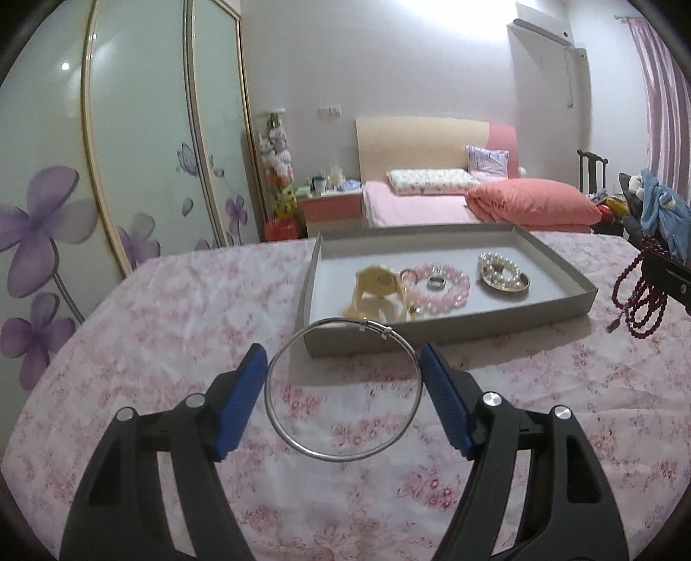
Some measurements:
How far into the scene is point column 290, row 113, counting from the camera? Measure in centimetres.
185.5 centimetres

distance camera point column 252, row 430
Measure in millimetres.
164 millimetres

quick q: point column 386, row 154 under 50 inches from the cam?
no

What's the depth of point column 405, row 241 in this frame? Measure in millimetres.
378 millimetres

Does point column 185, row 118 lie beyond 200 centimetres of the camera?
no

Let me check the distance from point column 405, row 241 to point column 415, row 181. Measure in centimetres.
154.4 centimetres

